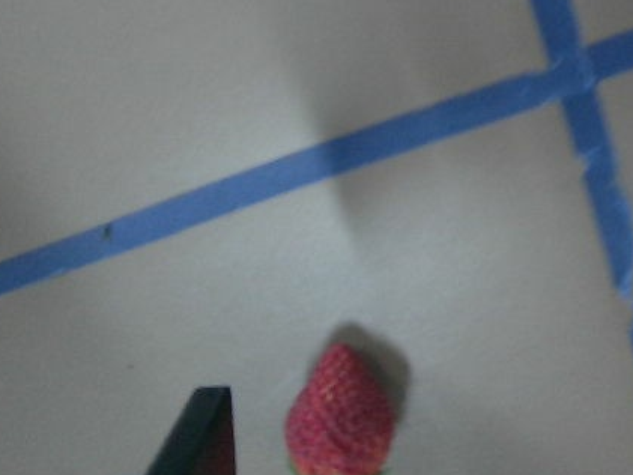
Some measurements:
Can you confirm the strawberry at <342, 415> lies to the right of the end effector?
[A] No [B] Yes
A
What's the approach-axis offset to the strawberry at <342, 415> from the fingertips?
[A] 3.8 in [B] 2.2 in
B
